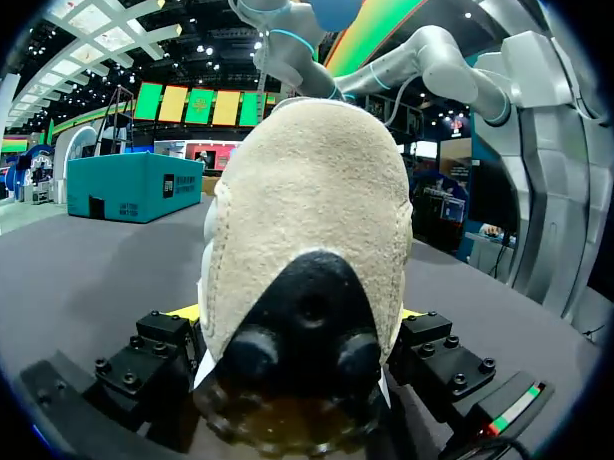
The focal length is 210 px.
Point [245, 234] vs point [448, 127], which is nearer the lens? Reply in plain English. Point [245, 234] is in front.
